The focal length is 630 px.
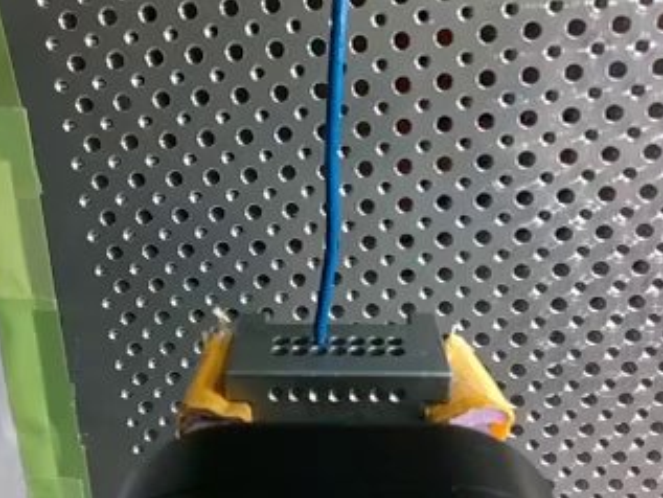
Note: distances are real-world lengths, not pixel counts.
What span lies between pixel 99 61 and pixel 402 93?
15.1 centimetres

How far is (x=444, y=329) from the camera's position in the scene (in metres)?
0.352

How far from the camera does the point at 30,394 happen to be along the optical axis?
0.385 m

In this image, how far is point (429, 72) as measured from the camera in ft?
1.004

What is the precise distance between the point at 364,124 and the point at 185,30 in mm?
98

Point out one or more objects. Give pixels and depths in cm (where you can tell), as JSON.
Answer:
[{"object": "dark grey rectangular connector", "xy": [337, 358]}, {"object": "smooth blue cable", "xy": [333, 176]}, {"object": "perforated metal table", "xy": [563, 208], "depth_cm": 32.4}]

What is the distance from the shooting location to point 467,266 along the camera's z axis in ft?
1.108

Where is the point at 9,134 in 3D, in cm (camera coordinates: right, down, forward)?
(-16.8, -5.9, 33.1)

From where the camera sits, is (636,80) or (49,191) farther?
(49,191)

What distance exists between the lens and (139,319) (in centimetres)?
36.2

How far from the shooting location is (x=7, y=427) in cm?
39.6

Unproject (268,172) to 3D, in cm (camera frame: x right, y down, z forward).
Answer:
(-3.3, -4.0, 32.8)

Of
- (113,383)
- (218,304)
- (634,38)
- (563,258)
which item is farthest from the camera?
(113,383)

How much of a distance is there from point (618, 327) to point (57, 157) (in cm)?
31.4

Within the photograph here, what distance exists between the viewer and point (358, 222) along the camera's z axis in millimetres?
334

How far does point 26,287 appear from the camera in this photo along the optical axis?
1.182ft

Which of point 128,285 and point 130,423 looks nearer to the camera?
point 128,285

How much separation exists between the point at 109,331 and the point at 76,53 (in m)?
0.154
